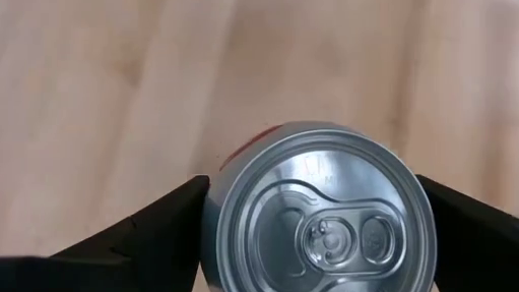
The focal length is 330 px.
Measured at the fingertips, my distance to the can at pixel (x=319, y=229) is 1 in.
